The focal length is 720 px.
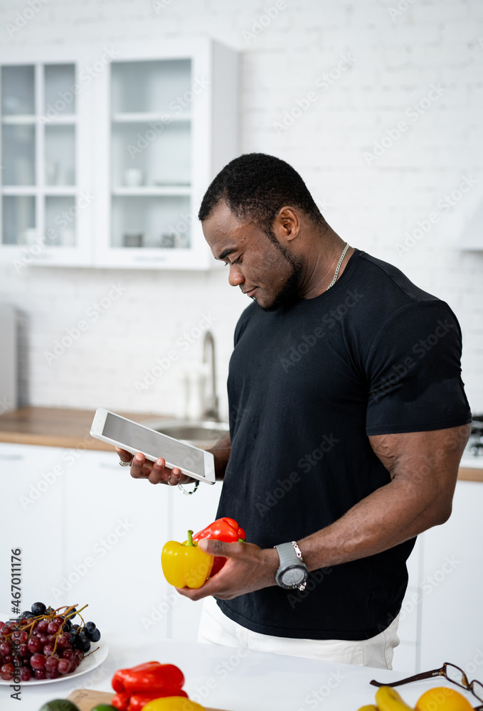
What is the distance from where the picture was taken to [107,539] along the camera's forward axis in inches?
106

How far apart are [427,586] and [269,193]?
1587 millimetres

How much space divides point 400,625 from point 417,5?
232cm

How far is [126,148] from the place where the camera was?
9.62ft

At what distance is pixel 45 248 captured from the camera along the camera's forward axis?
3033 millimetres

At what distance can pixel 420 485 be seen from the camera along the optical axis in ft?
4.07

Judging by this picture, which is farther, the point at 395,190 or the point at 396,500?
the point at 395,190

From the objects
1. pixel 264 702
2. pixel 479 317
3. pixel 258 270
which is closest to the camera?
pixel 264 702

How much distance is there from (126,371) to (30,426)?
546 millimetres

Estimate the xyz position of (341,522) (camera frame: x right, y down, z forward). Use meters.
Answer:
(0.18, 0.30, 1.27)

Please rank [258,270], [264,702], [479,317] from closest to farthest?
1. [264,702]
2. [258,270]
3. [479,317]

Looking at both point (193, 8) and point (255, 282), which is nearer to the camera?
point (255, 282)

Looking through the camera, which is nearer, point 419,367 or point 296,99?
point 419,367

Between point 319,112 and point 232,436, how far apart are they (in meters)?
1.82

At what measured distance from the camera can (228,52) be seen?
2910mm

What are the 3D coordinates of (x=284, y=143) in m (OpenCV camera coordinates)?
(0.18, -0.90, 3.02)

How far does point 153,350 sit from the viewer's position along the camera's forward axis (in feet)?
10.7

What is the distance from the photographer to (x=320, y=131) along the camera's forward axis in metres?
2.98

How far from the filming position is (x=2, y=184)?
309cm

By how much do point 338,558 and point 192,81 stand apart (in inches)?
83.0

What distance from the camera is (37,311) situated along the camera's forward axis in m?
3.40

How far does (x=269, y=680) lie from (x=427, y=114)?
2345 millimetres

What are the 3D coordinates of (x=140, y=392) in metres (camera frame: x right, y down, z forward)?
(-0.47, 0.17, 3.30)
